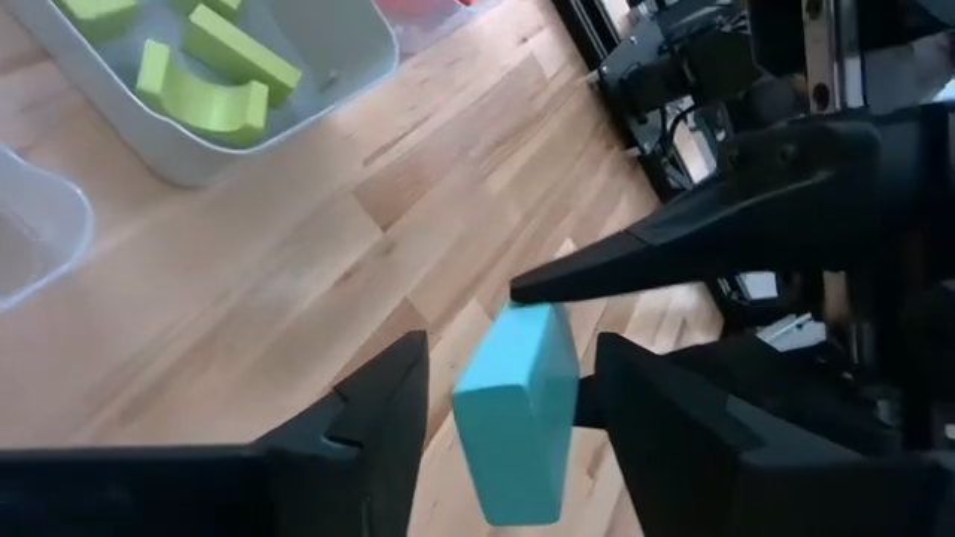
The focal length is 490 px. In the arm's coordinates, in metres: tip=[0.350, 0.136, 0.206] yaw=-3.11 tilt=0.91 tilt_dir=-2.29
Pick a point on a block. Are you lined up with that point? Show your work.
Block: pixel (224, 46)
Where the gripper would land if lowered straight down: (242, 386)
Gap right in the picture ≈ -0.041 m
Gap up in the picture ≈ 0.178 m
Picture right, in the arm's axes = (cos(yaw), sin(yaw)) = (cos(-3.11), sin(-3.11)) = (-1.000, -0.032)
Picture up, in the arm's axes = (-sin(yaw), cos(yaw)) = (0.032, -1.000)
Move = gap right · picture right + gap up · picture up = -0.041 · (-1.000, -0.032) + 0.178 · (0.032, -1.000) = (0.047, -0.177) m
Goal = tip + move = (0.350, 0.136) + (0.047, -0.177) = (0.397, -0.041) m
Length of the move = √(0.047² + (-0.177)²) = 0.183 m
Lined up (within 0.02 m)? 0.183 ≥ 0.02, so no
